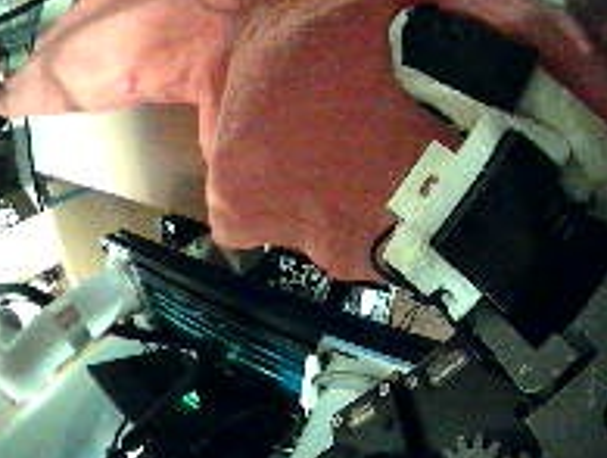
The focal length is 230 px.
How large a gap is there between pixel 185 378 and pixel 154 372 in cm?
17.6

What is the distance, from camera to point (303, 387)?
254mm

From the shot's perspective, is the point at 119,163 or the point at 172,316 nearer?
the point at 119,163

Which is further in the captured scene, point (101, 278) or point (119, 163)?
point (101, 278)

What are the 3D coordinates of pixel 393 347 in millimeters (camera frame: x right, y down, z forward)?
(89, 114, 202)

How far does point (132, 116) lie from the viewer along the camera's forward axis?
0.155 m

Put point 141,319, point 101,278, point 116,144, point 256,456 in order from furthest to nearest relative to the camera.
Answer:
point 141,319
point 101,278
point 256,456
point 116,144

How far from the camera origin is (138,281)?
355 mm

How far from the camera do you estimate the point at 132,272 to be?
0.353 metres

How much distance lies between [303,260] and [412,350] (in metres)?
0.151

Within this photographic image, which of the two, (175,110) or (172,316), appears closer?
(175,110)

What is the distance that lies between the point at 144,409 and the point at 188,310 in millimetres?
190

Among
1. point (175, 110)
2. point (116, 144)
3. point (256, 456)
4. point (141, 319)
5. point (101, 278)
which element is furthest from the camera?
point (141, 319)

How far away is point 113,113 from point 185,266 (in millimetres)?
217

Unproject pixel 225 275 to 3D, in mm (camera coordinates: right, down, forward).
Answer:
(-104, 61, 299)

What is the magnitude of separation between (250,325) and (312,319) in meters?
0.082

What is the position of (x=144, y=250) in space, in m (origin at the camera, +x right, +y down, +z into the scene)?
(-0.264, 0.030, 0.344)

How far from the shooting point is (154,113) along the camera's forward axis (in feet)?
0.471

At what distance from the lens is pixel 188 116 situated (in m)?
0.132

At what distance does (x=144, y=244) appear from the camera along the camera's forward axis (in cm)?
36.3

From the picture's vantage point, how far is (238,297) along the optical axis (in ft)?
0.858

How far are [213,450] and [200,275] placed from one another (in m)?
0.255

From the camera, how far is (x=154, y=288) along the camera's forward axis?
1.142ft
